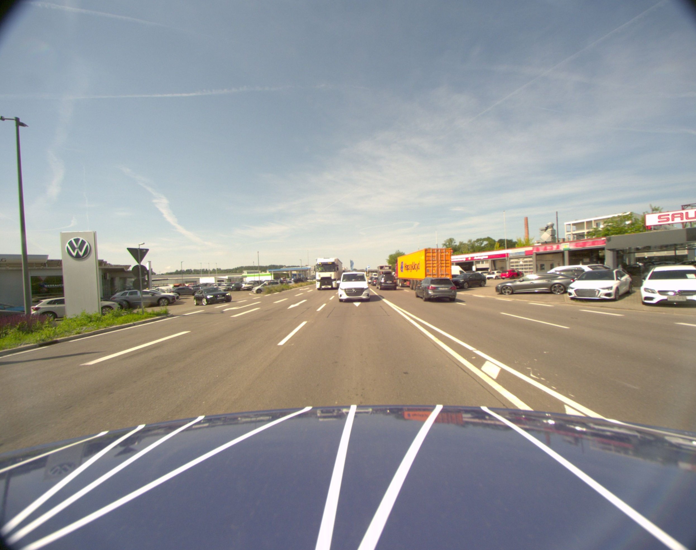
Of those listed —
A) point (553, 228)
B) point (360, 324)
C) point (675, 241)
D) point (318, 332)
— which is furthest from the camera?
point (553, 228)

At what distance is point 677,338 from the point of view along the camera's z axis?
6304 mm

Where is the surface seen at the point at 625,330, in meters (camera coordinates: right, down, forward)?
(8.15, 1.63, 7.22)

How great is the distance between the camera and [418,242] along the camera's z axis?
230 feet

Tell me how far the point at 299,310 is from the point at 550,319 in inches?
427

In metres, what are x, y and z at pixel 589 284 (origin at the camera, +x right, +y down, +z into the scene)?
(12.40, 0.48, 12.69)

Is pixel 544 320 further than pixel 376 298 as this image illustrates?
No

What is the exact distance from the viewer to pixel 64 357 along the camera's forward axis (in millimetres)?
6500

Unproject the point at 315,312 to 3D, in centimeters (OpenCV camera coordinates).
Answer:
(-156, 179, 1226)

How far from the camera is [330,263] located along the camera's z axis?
99.6 ft

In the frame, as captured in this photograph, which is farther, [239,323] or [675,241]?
[675,241]

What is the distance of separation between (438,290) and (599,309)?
6.92m

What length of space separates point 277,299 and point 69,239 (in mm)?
11867

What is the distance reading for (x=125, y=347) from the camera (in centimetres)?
721

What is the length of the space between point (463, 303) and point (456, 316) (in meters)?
5.35

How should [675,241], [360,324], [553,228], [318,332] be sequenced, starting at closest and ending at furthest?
[318,332]
[360,324]
[675,241]
[553,228]

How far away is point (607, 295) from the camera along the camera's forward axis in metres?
11.8

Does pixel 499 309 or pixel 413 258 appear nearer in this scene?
pixel 499 309

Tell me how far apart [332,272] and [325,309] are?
17.5 m

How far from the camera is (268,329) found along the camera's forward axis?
340 inches

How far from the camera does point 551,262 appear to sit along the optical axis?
43547mm

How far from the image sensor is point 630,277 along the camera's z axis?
15687 millimetres

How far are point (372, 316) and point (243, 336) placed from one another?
496cm
